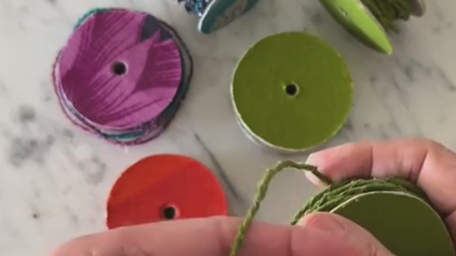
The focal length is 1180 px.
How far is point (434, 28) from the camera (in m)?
0.508
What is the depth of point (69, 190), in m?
0.489
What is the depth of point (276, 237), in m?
0.349
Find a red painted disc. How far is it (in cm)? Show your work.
Position in the image: (164, 192)
Endpoints: (107, 200), (220, 185)
Span in the image = √((220 − 107)² + (200 − 185)²) = 114 px
Physical span ≈ 4.7 cm
Depth = focal length × physical span / span in the image = 1180 × 4.7 / 114 = 48.6 cm
